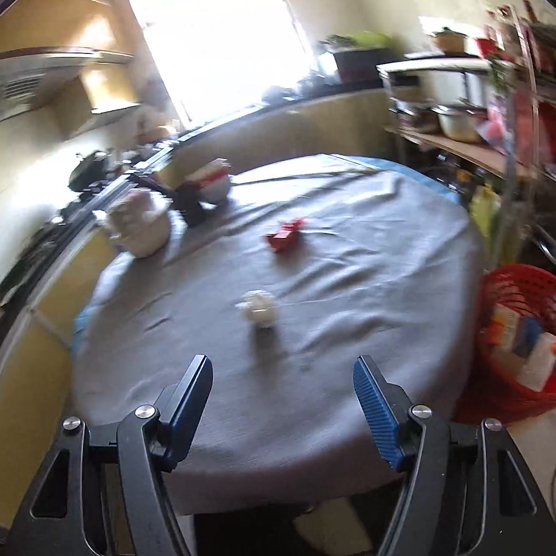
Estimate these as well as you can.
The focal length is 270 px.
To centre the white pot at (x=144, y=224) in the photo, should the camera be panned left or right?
Left
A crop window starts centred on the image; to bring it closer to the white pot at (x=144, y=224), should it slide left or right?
Left
